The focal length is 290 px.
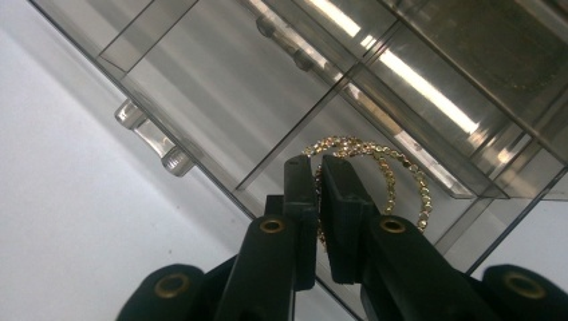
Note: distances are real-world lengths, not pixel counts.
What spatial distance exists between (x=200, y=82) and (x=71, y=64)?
0.070 m

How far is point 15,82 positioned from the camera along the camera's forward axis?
15.4cm

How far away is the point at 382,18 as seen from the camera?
159 mm

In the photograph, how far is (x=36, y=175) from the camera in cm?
15.0

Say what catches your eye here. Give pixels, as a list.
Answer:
- thin gold beaded bracelet (395, 175)

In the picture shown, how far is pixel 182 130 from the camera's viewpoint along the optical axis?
153 millimetres

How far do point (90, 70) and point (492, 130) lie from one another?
218mm

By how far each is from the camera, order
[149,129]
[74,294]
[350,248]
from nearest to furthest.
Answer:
[350,248] < [149,129] < [74,294]

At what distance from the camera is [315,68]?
0.497 feet

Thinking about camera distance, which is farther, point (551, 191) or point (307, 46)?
point (307, 46)

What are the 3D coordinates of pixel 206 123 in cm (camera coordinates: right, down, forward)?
(-4.0, -2.0, 15.4)

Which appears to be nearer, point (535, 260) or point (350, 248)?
point (350, 248)

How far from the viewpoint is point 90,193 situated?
14.9 cm

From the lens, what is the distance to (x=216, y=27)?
0.521 feet

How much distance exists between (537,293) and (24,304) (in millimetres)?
203

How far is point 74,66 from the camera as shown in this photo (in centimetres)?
15.5

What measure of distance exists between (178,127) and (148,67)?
0.037 m

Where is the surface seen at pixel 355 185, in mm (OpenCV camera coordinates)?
(21, 7, 83)
